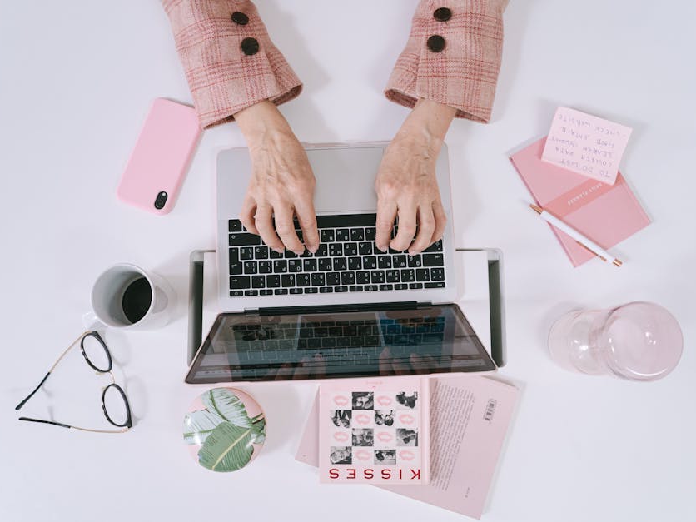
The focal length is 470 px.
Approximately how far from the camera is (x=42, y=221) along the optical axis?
804 millimetres

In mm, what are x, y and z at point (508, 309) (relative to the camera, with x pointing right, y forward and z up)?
(270, 792, -82)

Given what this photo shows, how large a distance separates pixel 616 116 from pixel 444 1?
356 millimetres

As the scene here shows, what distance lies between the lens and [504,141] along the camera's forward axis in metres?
0.81

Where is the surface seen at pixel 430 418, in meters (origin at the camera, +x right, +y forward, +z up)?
(0.14, 0.80, -0.27)

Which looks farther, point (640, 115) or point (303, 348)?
point (640, 115)

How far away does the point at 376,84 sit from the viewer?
0.82 meters

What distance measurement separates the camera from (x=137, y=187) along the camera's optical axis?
31.3 inches

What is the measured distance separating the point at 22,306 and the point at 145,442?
12.5 inches

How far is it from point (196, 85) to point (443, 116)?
1.34 feet

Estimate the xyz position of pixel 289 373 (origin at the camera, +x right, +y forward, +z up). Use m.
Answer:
(-0.08, 0.64, -0.16)

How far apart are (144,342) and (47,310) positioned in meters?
0.18

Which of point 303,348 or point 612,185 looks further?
point 612,185

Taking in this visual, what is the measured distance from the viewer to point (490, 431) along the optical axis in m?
0.79

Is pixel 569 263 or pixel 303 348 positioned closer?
pixel 303 348

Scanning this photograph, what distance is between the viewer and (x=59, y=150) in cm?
81

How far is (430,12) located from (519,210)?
0.36m

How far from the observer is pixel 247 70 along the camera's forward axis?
757mm

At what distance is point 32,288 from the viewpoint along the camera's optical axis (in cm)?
80

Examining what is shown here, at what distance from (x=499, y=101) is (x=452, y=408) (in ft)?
1.76

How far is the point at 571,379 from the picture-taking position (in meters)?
0.80
